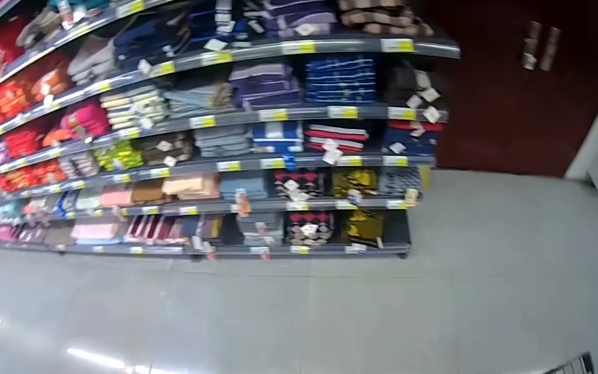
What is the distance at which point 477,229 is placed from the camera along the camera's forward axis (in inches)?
49.85

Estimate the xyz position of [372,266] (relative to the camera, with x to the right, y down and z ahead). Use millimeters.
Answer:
(410, 417, 1650)

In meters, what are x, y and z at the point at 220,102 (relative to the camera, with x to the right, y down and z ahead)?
(-0.248, -0.282, 0.991)

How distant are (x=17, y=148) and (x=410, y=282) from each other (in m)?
2.130

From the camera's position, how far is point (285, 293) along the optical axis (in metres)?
1.655

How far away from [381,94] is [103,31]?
3.174 feet

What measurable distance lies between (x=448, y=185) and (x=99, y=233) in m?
1.996

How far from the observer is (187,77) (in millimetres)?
1063

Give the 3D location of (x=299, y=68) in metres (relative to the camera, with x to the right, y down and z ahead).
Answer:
(0.011, -0.361, 0.912)

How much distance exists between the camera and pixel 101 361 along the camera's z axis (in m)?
1.397

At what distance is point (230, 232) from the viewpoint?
1722 mm

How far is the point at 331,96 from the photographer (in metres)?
0.947

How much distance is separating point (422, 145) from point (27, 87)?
1518 mm

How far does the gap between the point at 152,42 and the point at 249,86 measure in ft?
1.067

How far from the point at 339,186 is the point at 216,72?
0.626 meters

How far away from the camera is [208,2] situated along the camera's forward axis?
2.547ft

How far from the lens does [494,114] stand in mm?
1967

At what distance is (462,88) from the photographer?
2084mm
